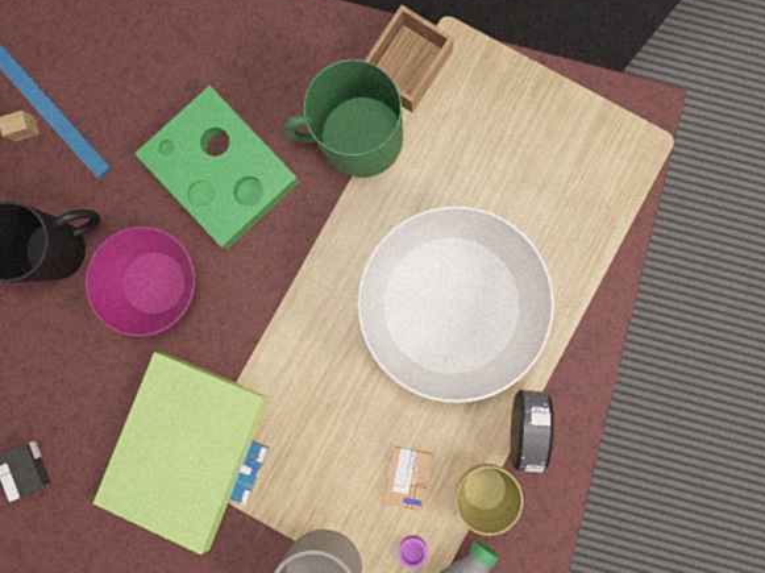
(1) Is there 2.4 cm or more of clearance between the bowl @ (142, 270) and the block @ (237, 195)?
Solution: Yes.
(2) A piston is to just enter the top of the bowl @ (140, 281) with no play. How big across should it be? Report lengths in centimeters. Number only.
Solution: 11.5
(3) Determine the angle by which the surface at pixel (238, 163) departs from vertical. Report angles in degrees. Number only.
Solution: 90
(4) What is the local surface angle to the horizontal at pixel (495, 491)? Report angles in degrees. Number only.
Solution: 1
